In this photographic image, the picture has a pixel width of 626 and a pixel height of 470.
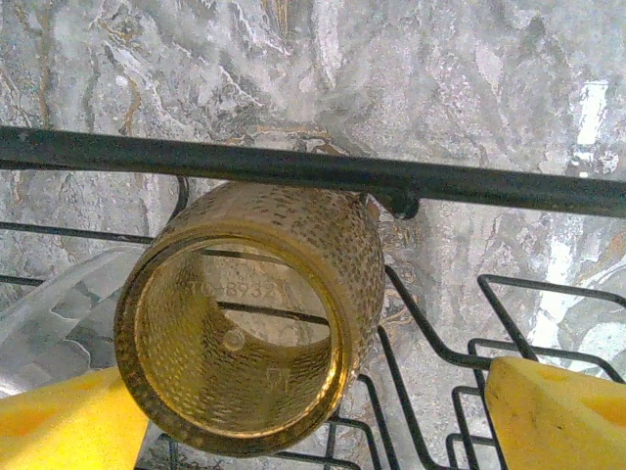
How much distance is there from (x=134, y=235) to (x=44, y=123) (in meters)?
0.063

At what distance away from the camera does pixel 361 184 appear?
0.055m

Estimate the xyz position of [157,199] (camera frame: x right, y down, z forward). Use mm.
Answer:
(-73, -17, 177)

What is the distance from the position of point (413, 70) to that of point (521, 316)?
0.122 meters

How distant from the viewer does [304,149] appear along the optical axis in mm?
165

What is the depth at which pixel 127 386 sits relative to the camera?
7.7cm

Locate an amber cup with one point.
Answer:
(245,333)

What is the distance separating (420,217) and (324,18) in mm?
91

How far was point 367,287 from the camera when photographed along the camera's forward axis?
0.282 ft

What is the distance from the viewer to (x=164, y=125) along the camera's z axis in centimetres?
16.7

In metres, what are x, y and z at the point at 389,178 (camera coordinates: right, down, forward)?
(0.011, -0.008, 0.054)

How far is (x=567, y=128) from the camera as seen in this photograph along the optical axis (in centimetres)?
15.4

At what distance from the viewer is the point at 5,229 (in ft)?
0.621

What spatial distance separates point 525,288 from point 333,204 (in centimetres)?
12.4

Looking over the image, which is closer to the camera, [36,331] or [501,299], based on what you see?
[36,331]

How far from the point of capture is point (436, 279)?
17.6 centimetres

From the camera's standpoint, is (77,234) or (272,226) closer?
(272,226)

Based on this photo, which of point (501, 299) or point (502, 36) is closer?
point (502, 36)
